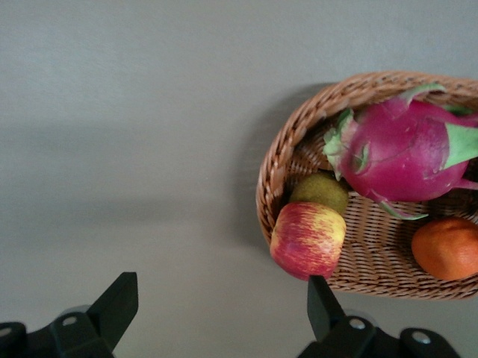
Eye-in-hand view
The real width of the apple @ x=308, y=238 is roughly 61 millimetres.
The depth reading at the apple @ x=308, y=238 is 245 millimetres.
